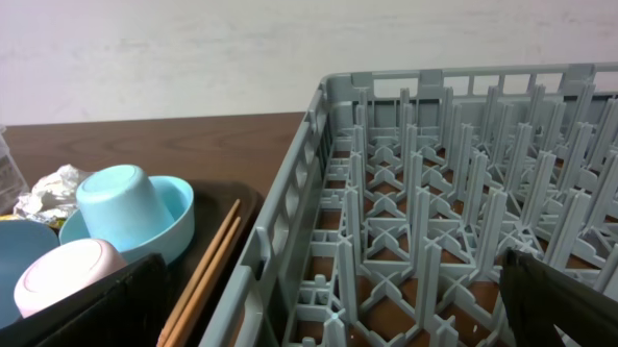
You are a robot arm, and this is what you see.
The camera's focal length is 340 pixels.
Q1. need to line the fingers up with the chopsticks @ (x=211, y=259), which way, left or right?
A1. left

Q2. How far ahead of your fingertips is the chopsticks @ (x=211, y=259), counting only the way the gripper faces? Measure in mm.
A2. approx. 177 millimetres

